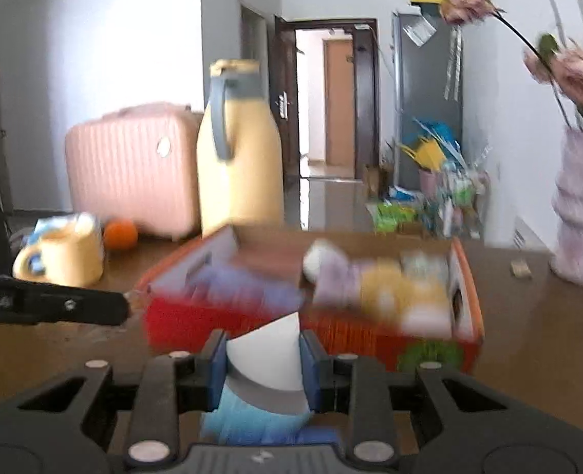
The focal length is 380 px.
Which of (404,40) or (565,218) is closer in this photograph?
(565,218)

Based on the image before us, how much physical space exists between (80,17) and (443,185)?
3437 millimetres

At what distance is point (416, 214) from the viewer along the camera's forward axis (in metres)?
2.74

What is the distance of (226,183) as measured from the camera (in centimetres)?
57.6

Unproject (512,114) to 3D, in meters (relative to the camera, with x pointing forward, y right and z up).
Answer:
(1.519, 1.046, 0.573)

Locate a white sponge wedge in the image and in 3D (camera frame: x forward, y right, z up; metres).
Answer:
(269, 354), at (0.137, -0.008, -0.043)

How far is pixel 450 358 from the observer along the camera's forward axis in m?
0.29

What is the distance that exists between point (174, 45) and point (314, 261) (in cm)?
285.3

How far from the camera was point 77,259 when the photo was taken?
0.50 m

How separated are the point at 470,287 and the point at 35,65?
4330mm

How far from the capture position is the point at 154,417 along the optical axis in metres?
0.07

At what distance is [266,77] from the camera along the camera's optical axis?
4.09 m

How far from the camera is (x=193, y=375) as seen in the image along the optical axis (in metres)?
0.10

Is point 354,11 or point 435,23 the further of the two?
point 354,11

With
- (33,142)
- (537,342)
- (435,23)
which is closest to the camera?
(537,342)

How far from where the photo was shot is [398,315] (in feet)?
1.21

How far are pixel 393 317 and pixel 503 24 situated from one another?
185.3 cm

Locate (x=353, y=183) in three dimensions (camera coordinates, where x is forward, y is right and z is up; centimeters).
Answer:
(483.8, 80.0, 68.6)
